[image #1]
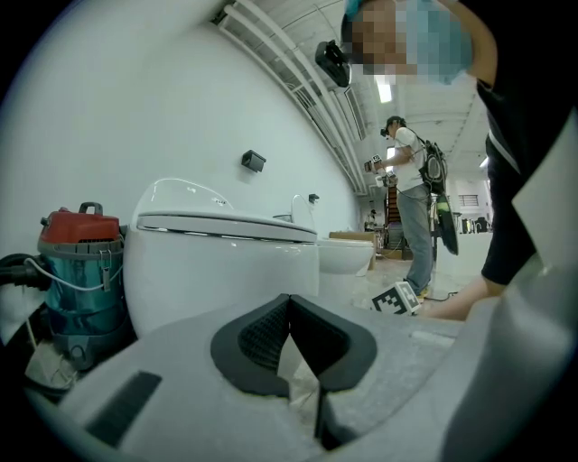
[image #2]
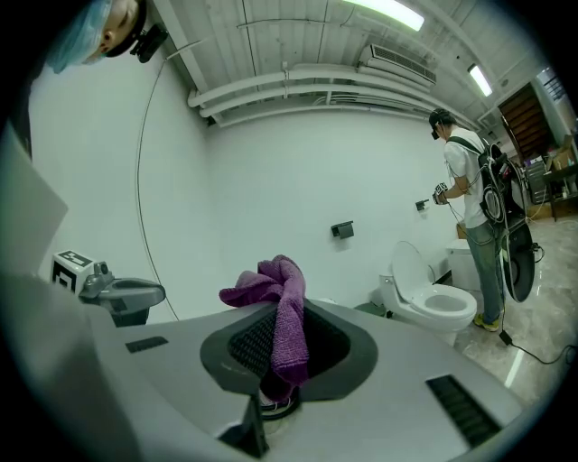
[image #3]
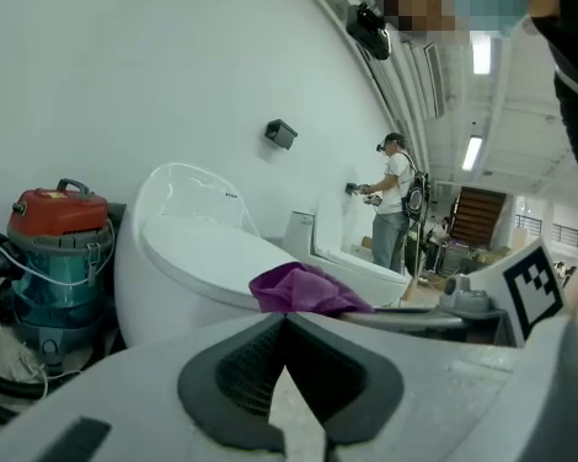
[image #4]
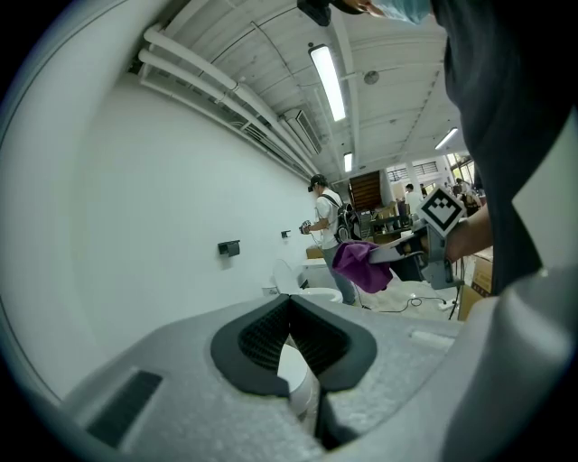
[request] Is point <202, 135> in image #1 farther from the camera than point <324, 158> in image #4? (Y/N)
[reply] N
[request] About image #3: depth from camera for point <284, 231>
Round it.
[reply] 138 centimeters
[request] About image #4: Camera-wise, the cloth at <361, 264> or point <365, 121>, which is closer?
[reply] the cloth at <361, 264>
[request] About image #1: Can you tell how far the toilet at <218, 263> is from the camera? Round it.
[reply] 12 centimeters
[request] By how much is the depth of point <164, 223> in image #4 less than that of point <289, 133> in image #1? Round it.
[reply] 81 centimeters
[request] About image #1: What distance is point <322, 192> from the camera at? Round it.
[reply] 235 centimeters
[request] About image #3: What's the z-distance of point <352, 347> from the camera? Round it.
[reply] 7 centimeters
